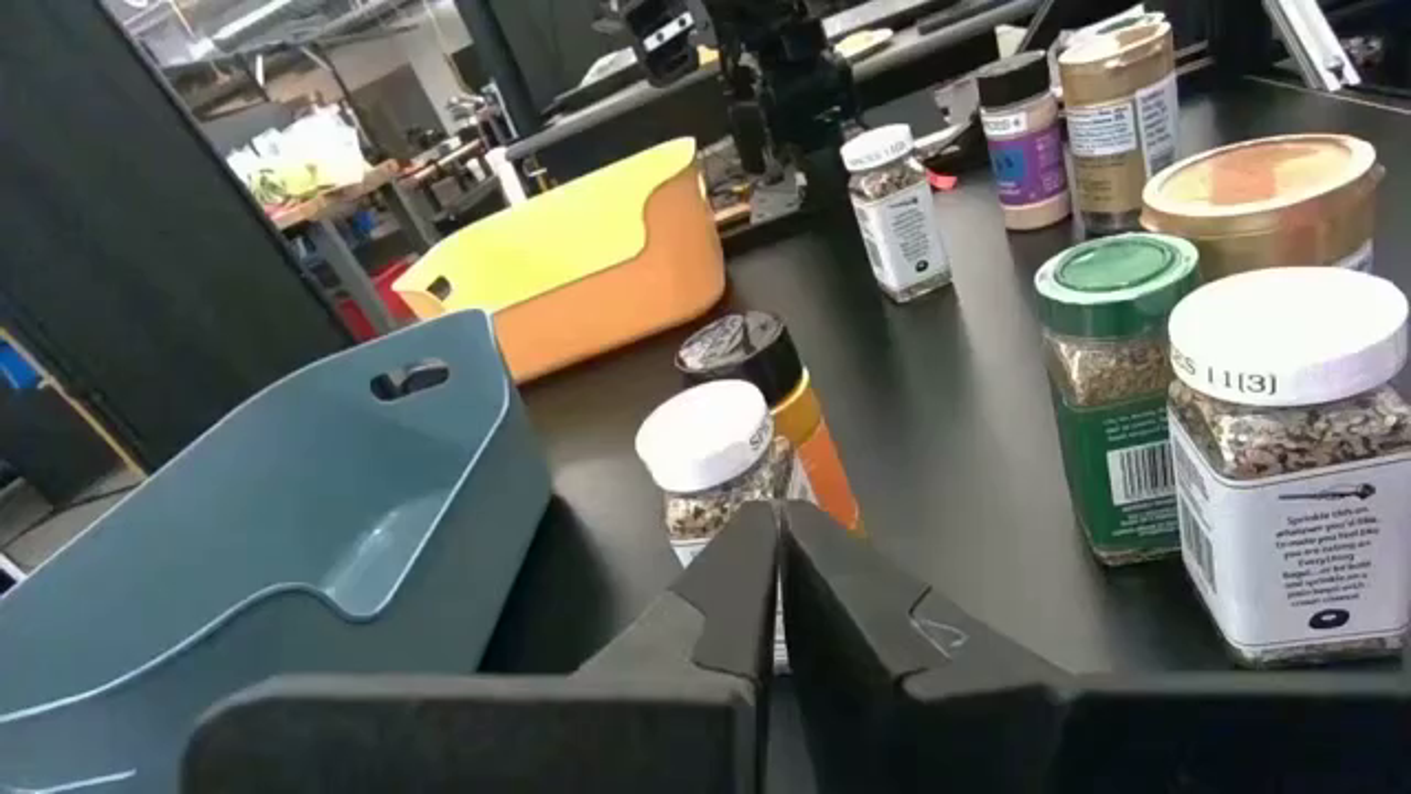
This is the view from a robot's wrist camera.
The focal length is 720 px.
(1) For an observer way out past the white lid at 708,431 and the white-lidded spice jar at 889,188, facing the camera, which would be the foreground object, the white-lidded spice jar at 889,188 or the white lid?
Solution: the white-lidded spice jar
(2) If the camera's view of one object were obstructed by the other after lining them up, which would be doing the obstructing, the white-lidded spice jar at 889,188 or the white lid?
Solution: the white lid
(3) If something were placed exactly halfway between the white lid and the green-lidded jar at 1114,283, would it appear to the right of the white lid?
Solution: yes
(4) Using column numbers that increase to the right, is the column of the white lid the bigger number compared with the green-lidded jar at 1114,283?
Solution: no
